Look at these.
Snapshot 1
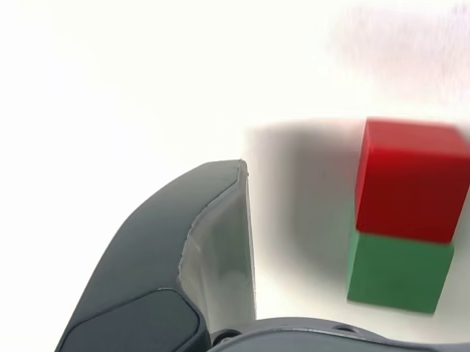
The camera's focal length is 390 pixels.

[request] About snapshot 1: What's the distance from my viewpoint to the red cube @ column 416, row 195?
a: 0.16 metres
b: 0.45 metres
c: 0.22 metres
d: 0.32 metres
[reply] a: 0.16 metres
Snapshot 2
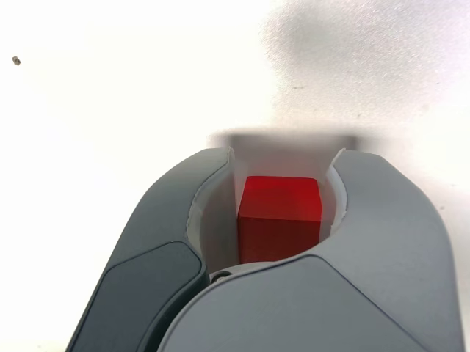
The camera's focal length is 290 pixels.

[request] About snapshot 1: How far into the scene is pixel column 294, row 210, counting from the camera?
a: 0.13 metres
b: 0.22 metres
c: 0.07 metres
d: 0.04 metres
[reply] b: 0.22 metres
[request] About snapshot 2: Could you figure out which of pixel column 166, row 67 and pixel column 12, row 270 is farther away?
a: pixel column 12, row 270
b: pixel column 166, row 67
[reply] a: pixel column 12, row 270
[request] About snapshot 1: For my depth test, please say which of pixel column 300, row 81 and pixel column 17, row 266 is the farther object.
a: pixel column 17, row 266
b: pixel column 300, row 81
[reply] a: pixel column 17, row 266
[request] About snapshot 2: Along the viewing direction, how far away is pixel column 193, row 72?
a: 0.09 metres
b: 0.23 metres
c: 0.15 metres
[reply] c: 0.15 metres
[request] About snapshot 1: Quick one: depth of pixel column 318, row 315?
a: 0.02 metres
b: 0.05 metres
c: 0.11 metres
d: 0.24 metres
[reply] d: 0.24 metres
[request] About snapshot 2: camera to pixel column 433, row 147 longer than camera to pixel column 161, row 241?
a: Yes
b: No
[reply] a: Yes
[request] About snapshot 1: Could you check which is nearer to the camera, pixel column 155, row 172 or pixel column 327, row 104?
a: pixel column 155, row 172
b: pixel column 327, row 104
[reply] b: pixel column 327, row 104
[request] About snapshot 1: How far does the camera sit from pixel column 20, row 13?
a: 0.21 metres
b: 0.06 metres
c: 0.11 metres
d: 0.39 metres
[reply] a: 0.21 metres
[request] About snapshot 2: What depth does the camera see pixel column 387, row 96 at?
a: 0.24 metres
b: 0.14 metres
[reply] b: 0.14 metres
